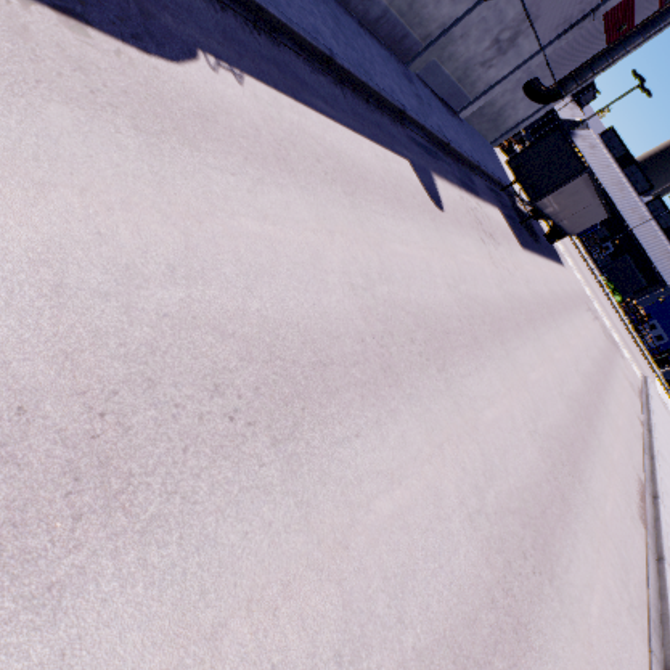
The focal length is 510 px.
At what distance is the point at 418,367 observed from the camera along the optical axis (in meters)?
8.67

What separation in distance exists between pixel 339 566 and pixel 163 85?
6020 mm

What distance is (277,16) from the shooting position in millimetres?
11040

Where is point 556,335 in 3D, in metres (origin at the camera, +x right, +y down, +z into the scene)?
(8.53, -0.01, 21.35)

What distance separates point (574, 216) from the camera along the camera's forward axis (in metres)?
33.6

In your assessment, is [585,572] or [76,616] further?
[585,572]

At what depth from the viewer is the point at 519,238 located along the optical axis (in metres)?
27.0

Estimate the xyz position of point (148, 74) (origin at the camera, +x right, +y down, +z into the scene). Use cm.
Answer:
(-237, -329, 623)

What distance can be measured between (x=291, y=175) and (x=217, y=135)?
1.63 meters

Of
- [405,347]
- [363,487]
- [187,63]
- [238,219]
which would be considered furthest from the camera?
[405,347]

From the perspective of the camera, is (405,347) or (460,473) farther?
(405,347)

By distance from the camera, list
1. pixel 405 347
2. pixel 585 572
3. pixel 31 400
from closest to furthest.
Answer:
pixel 31 400
pixel 405 347
pixel 585 572

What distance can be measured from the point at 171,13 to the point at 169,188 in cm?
398

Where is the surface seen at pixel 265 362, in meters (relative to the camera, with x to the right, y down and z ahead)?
(-0.75, 0.29, 5.41)

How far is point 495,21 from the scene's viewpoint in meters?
24.0

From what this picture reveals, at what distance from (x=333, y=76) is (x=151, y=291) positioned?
429 inches

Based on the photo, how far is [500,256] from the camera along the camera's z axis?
20.1m

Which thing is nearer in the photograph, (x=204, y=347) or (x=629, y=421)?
(x=204, y=347)

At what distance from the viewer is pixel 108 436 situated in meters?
3.51

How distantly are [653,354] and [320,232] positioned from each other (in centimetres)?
7261

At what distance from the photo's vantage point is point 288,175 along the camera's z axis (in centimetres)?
817

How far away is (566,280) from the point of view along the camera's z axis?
3503cm

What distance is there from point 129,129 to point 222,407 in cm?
326
